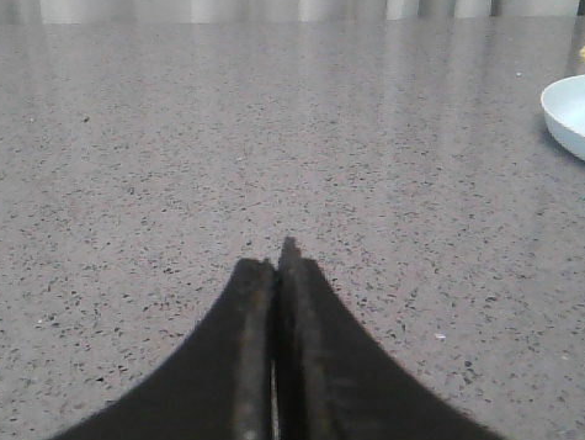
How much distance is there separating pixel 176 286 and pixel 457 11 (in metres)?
0.624

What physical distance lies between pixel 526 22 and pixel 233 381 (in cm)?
73.9

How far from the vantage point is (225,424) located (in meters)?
0.066

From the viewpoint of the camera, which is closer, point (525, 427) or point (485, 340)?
point (525, 427)

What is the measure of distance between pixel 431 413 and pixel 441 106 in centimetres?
40.8

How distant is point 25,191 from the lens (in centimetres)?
33.2

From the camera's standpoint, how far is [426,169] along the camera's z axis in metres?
0.359

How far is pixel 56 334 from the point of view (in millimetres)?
233

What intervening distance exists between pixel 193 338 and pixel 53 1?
710 mm

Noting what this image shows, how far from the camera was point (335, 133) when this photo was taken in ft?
1.332

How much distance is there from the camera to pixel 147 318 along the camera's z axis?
24.1cm

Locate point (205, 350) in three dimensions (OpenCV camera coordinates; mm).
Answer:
(-12, 18, 85)

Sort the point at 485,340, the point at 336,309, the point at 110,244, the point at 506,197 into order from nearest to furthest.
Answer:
the point at 336,309, the point at 485,340, the point at 110,244, the point at 506,197

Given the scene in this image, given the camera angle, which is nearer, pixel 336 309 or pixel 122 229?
pixel 336 309

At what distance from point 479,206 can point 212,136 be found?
178 mm

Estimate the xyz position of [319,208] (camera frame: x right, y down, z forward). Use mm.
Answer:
(14, -6, 317)

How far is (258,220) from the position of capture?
1.006 ft

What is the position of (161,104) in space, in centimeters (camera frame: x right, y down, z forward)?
(-10.0, -8.8, 45.4)

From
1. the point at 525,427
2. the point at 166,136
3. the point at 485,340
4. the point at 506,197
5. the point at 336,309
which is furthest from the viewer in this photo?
the point at 166,136

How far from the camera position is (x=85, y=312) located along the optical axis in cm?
24.4

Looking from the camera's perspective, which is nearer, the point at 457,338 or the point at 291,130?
the point at 457,338

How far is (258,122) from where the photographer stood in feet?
1.386

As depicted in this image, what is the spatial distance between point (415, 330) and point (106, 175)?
203mm
